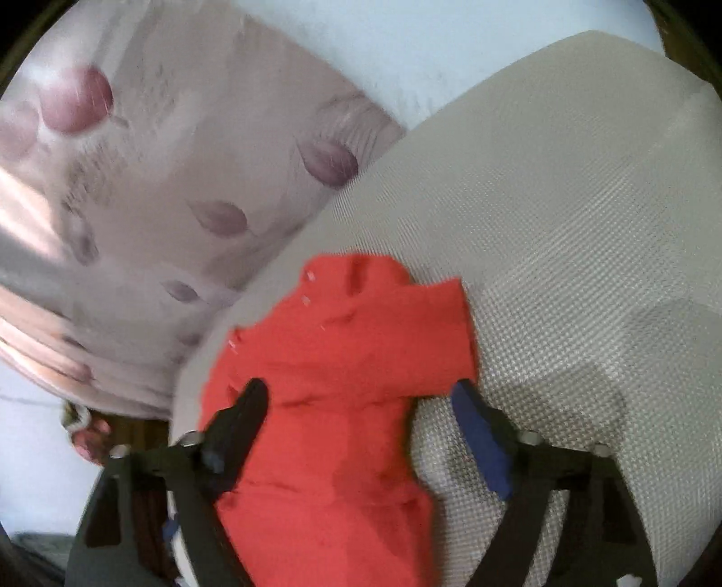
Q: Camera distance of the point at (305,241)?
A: 349 mm.
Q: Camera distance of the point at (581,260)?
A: 119 mm.
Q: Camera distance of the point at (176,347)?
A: 586 mm.
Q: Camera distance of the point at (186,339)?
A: 574 mm.
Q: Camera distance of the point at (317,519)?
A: 167 mm.
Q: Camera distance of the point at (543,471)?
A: 58 mm.
